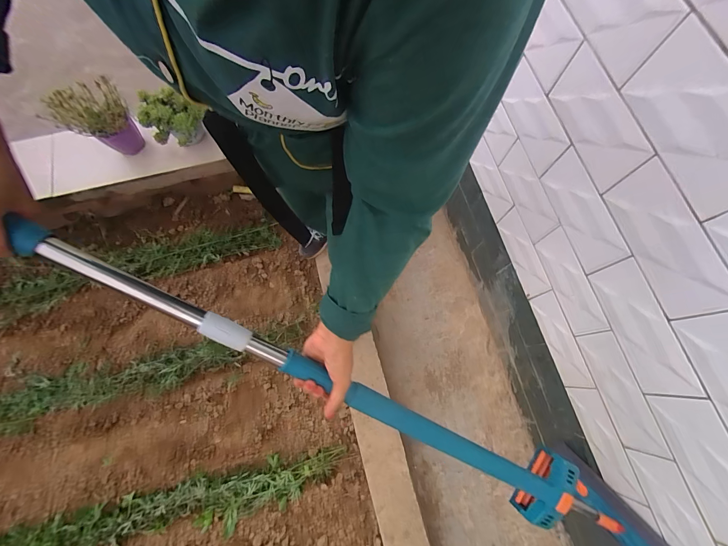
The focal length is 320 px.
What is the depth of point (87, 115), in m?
0.99
